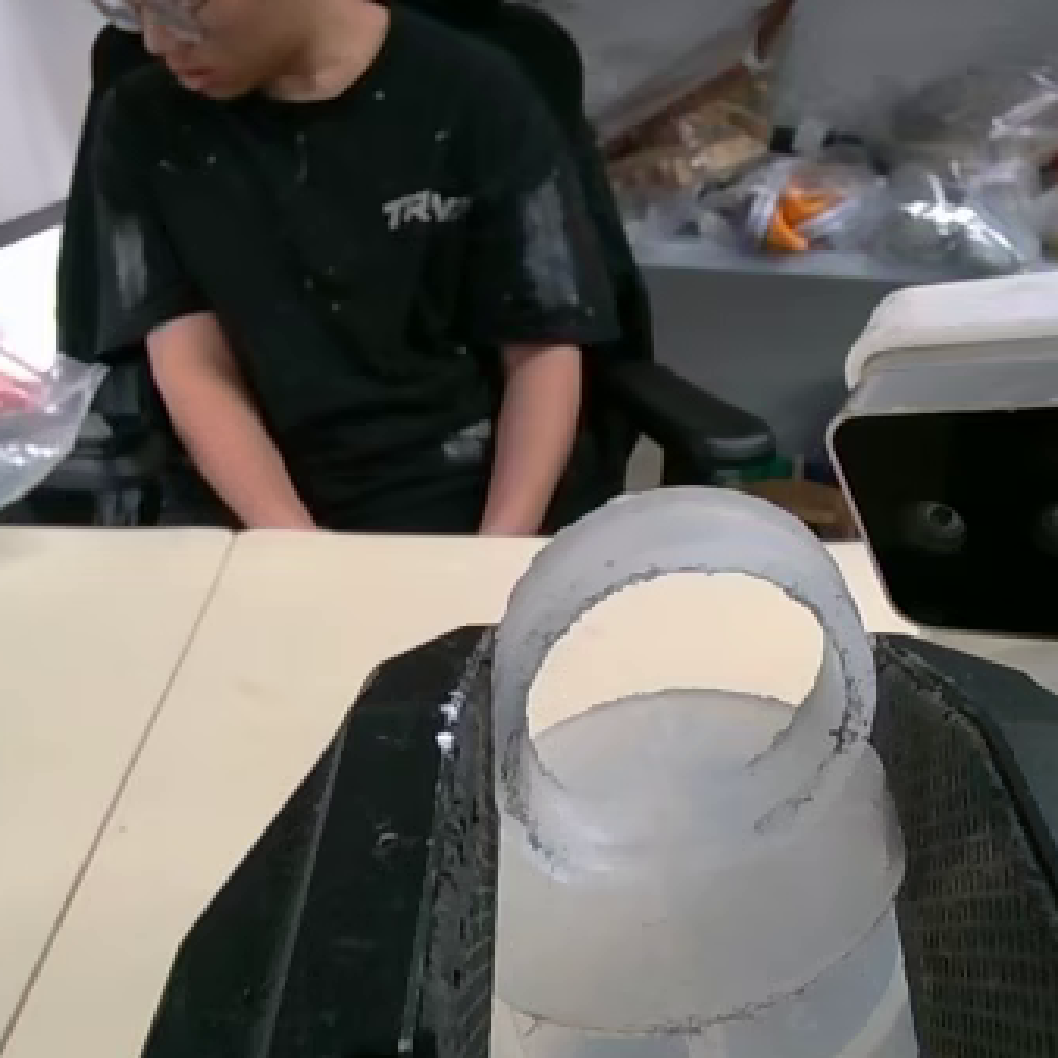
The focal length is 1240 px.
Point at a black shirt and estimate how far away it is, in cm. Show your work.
Pixel: (383, 233)
Edge pixels: (104, 346), (588, 233)
Apparent span = √((588 - 104)² + (346 - 233)²) = 497 px
True span ≈ 43.4 cm
Depth = focal length · true span / apparent span = 1240 · 43.4 / 497 = 108.3 cm
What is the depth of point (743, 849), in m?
0.096
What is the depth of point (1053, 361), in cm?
15.2
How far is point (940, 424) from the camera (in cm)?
15.9
